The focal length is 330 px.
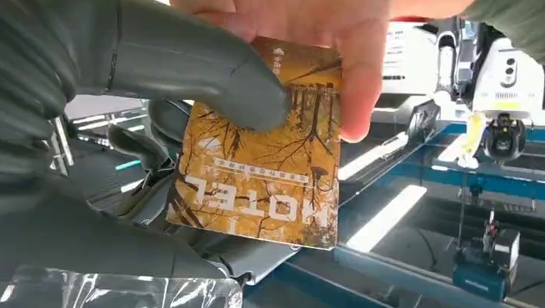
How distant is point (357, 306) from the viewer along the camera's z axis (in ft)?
6.497

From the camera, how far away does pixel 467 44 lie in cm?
161.1

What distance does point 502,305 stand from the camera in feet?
5.559

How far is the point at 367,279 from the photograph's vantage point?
224.8 cm

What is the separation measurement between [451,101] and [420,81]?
4769 millimetres

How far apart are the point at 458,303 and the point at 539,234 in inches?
42.10

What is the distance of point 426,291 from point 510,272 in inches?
19.71

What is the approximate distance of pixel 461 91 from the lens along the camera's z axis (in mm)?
1695

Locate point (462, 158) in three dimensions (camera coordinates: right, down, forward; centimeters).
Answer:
(101.5, 2.6, 172.8)

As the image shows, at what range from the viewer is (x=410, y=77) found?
615.8 centimetres

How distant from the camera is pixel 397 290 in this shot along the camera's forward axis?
82.20 inches

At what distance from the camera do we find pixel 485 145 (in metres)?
1.715

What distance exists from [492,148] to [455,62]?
49.1 cm

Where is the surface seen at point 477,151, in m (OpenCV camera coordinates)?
(1.102, -0.014, 1.736)

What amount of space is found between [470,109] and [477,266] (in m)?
0.838

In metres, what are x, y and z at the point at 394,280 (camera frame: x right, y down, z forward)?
(0.803, 0.834, 2.117)

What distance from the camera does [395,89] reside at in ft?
21.025
